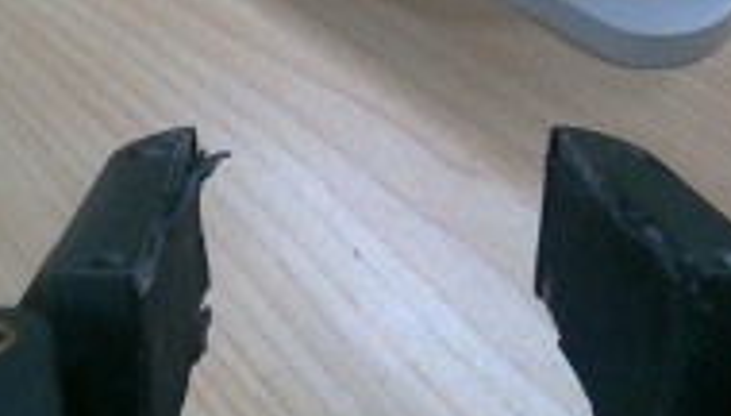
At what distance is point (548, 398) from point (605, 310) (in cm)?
9.2

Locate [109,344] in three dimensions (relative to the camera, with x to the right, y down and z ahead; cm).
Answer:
(-2.2, 1.2, 7.2)

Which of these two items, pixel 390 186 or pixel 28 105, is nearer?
pixel 390 186

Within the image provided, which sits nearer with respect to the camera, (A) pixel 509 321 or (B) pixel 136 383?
(B) pixel 136 383

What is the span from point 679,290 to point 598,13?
0.480 ft

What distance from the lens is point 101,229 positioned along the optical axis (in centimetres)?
7.8

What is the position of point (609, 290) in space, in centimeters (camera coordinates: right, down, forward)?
(2.5, 0.8, 8.8)

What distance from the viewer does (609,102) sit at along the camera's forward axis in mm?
208

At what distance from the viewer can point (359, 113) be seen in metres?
0.22

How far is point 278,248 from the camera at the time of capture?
0.20 m

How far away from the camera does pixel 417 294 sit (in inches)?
7.52

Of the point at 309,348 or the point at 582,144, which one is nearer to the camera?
the point at 582,144

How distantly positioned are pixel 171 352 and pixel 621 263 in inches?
1.78

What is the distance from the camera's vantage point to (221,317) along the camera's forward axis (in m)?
0.20

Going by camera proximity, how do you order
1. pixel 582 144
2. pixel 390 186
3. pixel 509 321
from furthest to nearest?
pixel 390 186 → pixel 509 321 → pixel 582 144

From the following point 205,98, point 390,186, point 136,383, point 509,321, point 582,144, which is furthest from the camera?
point 205,98

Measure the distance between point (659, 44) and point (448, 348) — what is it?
89 millimetres

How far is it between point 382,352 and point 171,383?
0.11m

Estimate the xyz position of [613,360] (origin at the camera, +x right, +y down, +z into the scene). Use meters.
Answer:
(0.025, 0.015, 0.088)

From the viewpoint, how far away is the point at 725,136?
19.9 centimetres

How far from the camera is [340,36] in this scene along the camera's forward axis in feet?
0.76

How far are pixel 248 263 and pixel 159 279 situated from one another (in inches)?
4.88

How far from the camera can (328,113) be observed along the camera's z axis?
0.22 meters
